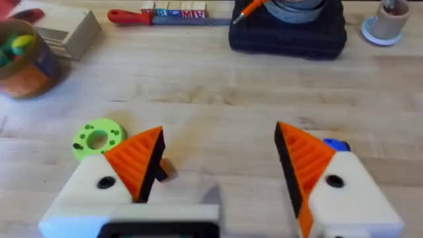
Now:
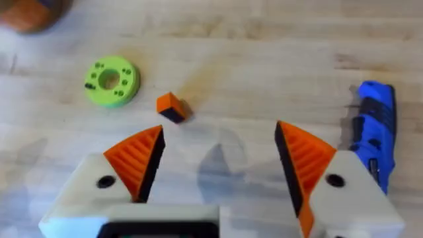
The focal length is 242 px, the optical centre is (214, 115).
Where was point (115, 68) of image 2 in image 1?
[104, 129]
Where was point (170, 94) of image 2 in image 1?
hidden
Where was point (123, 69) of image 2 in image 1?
[111, 130]
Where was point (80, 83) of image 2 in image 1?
[67, 144]
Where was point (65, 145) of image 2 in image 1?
[43, 207]
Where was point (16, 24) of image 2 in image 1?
[14, 91]
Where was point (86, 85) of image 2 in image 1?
[74, 145]
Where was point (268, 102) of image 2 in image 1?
[245, 158]
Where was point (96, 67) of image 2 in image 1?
[86, 128]
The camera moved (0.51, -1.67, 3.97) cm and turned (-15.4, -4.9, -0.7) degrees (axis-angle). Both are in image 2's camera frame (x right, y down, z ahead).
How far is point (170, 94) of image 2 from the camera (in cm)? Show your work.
In image 1: hidden, so can't triangulate
Depth by eye ~ 33.1 cm
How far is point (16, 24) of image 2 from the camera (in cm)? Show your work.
In image 1: (14, 91)
Lens distortion: small
With the camera's turn undone = (14, 91) rotated by (15.4, 4.9, 0.7) degrees = (36, 23)
Parallax in x = 36 - 16 = 20 px
Pixels from centre = 36 - 214 = -178 px
Depth = (focal length * move right - pixels from centre * move ahead) / parallax = (242 * 0.51 - (-178) * 3.97) / 20 = (123.42 - (-706.66)) / 20 = 830.08 / 20 = 41.5 cm
